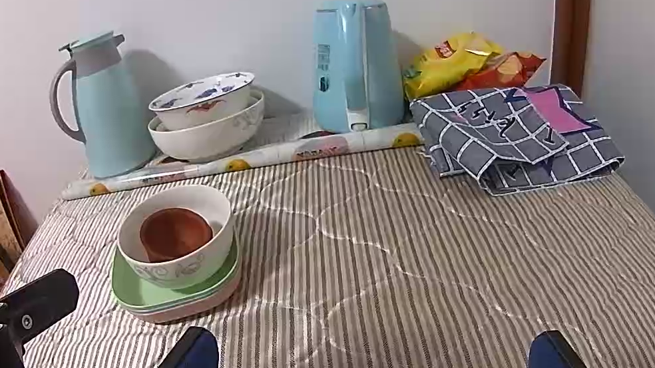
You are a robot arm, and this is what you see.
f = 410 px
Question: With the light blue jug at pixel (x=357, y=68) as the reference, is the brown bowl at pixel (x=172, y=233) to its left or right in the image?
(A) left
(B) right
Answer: (A) left

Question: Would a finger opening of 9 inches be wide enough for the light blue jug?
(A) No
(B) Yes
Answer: (B) Yes

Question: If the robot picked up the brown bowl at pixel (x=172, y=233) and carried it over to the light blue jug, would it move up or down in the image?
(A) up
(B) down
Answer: (A) up

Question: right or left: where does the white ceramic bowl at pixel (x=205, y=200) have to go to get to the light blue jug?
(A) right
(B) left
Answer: (A) right

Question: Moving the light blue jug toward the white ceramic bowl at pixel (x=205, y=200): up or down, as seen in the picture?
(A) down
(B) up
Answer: (A) down

